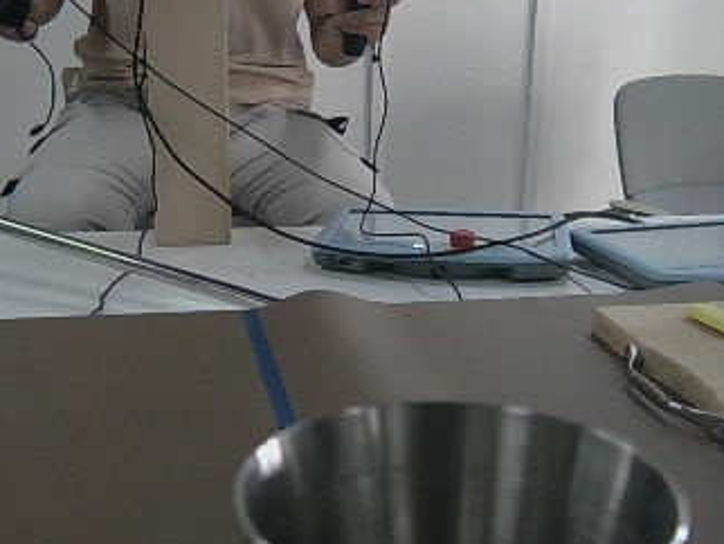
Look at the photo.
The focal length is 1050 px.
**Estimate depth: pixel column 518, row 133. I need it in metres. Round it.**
The distance between the lens and pixel column 518, row 133 is 2.77 metres.

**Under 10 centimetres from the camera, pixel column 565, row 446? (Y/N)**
N

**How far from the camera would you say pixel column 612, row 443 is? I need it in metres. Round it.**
The depth of pixel column 612, row 443 is 0.22 metres.

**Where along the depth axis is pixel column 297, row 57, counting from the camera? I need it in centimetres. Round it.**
Pixel column 297, row 57 is at a depth of 179 centimetres.

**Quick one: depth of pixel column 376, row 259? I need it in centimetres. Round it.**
In camera coordinates, pixel column 376, row 259 has a depth of 117 centimetres.

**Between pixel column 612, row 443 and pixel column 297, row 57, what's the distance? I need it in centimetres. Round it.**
The Euclidean distance from pixel column 612, row 443 to pixel column 297, row 57 measures 163 centimetres.

